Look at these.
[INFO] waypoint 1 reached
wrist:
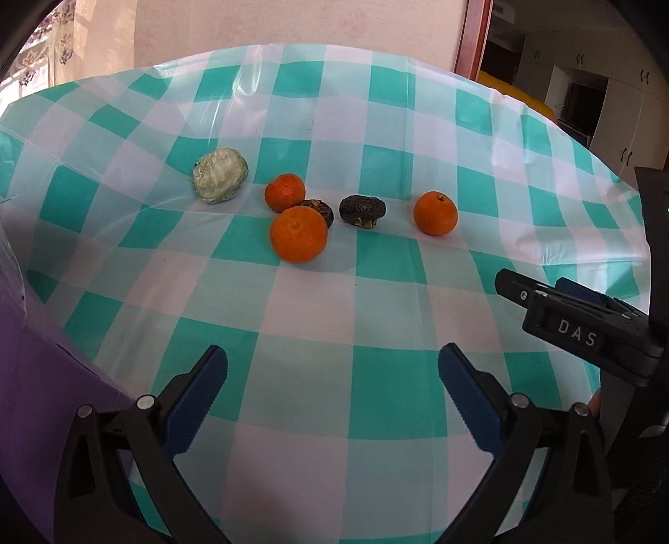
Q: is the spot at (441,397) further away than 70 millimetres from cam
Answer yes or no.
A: yes
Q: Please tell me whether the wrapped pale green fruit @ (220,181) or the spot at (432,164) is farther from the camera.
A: The spot at (432,164) sits farther back.
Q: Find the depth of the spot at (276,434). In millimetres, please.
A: 110 millimetres or so.
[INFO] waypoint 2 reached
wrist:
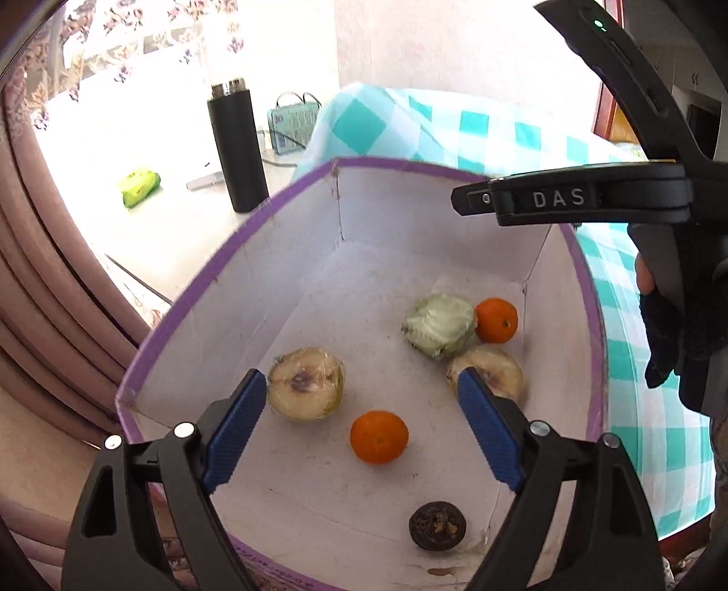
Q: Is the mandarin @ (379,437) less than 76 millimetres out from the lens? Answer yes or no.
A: no
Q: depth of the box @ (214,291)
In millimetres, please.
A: About 185 millimetres.
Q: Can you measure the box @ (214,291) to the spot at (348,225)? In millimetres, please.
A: Best guess: 200 millimetres.
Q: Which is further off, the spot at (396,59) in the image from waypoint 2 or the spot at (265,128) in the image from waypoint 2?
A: The more distant is the spot at (396,59) in the image from waypoint 2.
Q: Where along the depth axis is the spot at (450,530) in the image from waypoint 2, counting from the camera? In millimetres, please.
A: The camera is 133 millimetres from the spot at (450,530) in the image from waypoint 2.
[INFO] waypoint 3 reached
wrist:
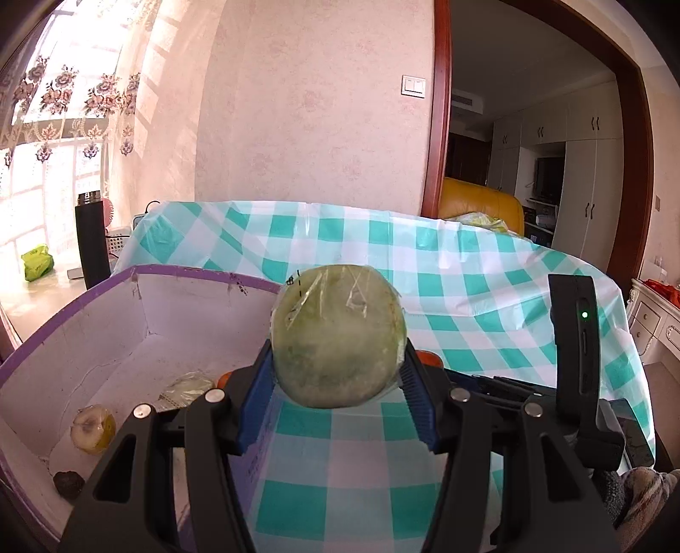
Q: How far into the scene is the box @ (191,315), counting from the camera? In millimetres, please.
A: The box @ (191,315) sits about 319 millimetres away.
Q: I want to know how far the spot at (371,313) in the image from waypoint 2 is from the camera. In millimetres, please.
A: The depth is 286 millimetres.
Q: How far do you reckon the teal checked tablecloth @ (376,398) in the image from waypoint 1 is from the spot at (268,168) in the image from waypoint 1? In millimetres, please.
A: roughly 244 millimetres
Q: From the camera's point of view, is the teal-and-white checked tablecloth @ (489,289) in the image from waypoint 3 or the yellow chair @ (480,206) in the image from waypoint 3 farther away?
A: The yellow chair, by depth.
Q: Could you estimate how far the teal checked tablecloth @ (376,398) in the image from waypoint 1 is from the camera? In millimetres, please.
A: Roughly 129 millimetres.
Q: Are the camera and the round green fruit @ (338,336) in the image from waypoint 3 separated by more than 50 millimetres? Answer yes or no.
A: yes
